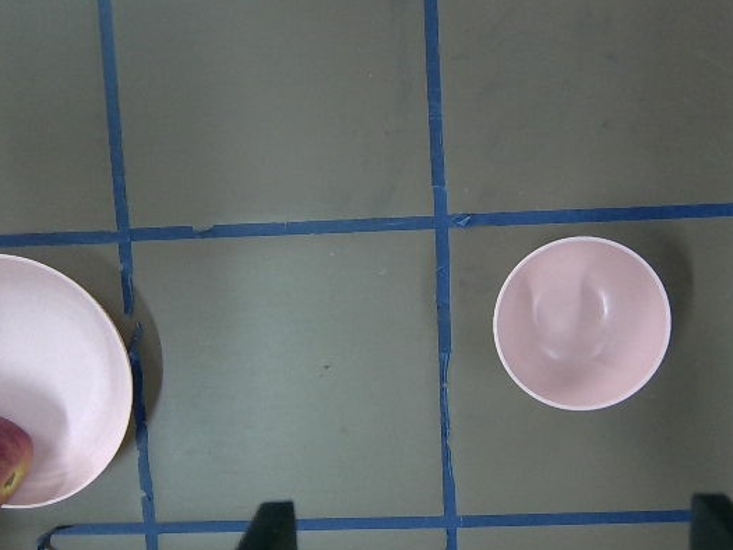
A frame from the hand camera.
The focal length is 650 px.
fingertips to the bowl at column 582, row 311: 13.4 inches.
